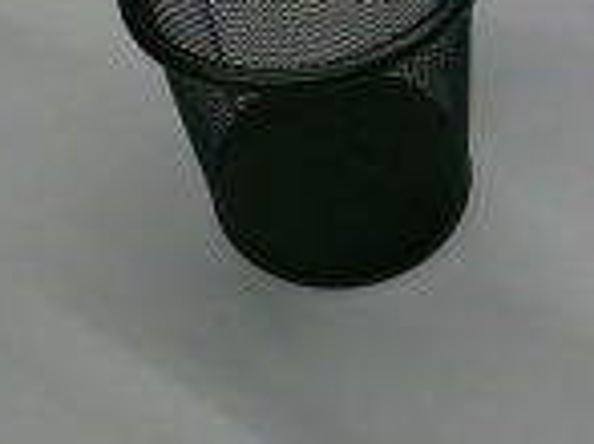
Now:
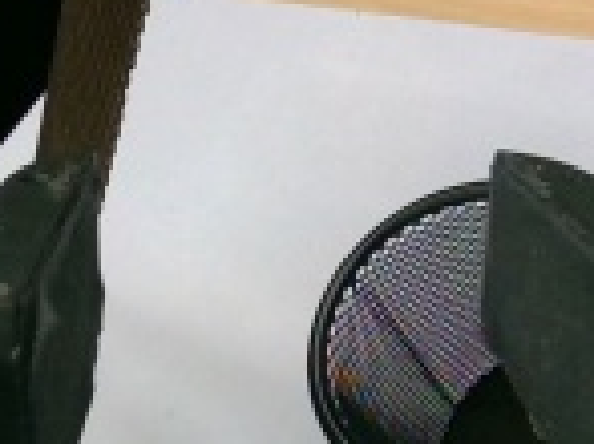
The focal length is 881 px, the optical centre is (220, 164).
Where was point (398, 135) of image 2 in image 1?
out of view
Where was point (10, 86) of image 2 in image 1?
out of view
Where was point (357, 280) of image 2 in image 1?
out of view
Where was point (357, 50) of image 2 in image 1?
out of view
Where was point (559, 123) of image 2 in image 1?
out of view
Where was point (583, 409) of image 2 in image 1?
on the gripper
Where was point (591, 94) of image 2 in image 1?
out of view
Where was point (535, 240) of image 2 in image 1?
on the gripper
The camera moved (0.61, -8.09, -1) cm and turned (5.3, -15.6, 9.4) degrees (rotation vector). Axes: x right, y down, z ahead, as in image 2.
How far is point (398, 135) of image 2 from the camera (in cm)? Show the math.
In image 1: out of view, so can't triangulate
Estimated depth ≈ 40.5 cm
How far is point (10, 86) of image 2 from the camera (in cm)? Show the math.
In image 1: out of view, so can't triangulate
Estimated depth ≈ 138.9 cm
